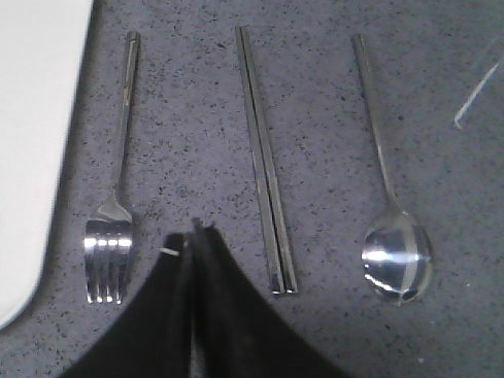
the spoon separation from fingertips: 19.4 centimetres
jaw tips to the fork forward along the tool axis: 13.5 centimetres
the fork side-to-side offset relative to the gripper: Left: 4.5 centimetres
